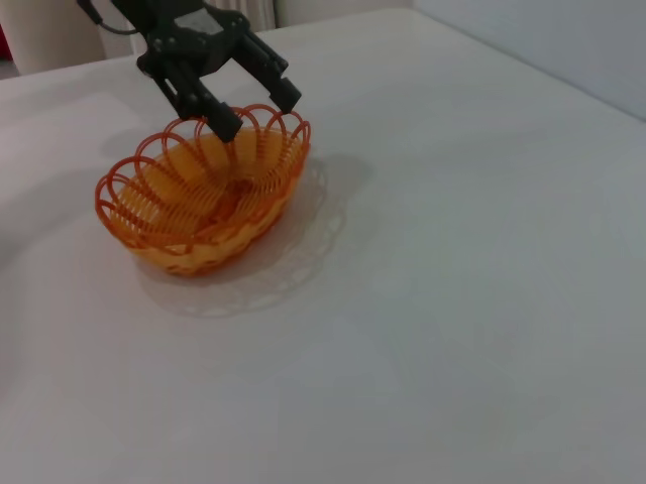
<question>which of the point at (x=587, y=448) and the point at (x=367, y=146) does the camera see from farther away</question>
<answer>The point at (x=367, y=146) is deeper.</answer>
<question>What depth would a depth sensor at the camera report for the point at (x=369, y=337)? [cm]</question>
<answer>Looks like 33.2 centimetres.</answer>
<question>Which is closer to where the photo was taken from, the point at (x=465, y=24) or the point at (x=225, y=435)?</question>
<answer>the point at (x=225, y=435)</answer>
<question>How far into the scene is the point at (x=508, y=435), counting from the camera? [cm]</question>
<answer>About 27.8 centimetres.</answer>
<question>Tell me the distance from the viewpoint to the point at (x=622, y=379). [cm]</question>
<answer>I'd estimate 30.1 centimetres.</answer>
